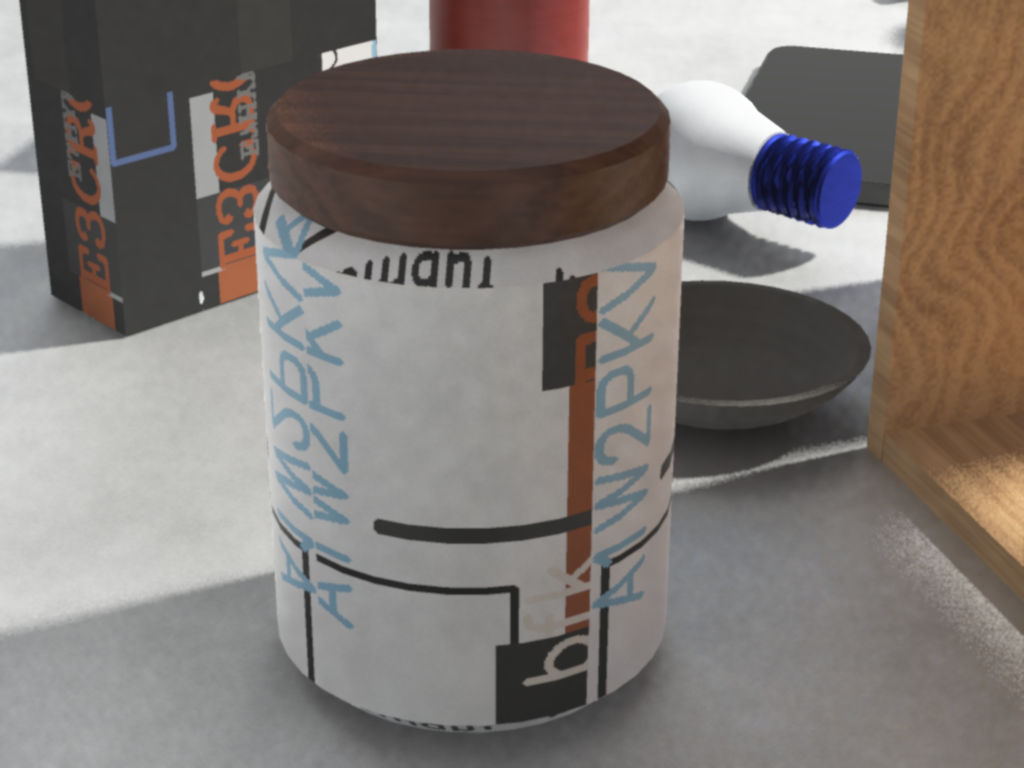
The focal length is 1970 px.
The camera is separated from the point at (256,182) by 57.9 cm.
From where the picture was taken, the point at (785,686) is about 41.1 cm away.
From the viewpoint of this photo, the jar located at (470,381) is 35.4 cm away.
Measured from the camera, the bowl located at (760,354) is 54.6 cm away.
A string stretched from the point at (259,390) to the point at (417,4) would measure 39.0 cm.
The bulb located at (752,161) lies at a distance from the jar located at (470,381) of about 28.1 cm.
